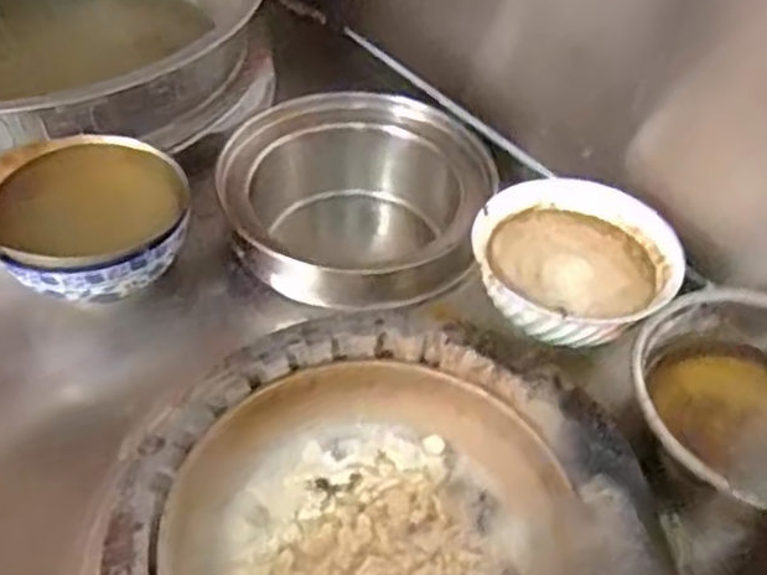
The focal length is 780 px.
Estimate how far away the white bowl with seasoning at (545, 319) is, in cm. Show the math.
Edges: (474, 259), (686, 261)
Real size: about 21.0 cm
Size in the image = sqrt((686 - 474)^2 + (261 - 259)^2) = 212 px
Distance from the camera = focal length * real size / size in the image = 780 * 21.0 / 212 = 77.3 cm
